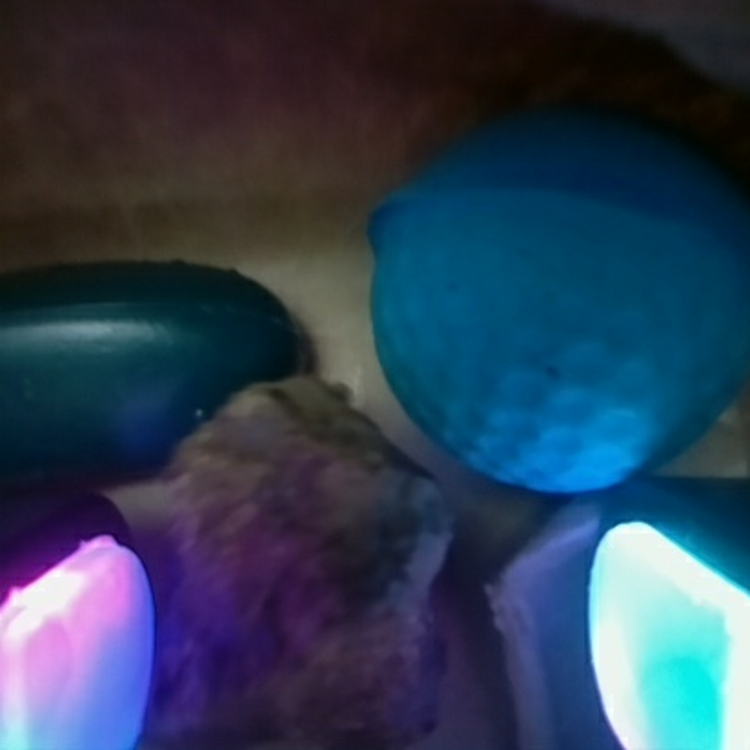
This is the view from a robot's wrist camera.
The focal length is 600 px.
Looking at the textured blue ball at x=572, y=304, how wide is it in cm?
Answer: 3.6 centimeters
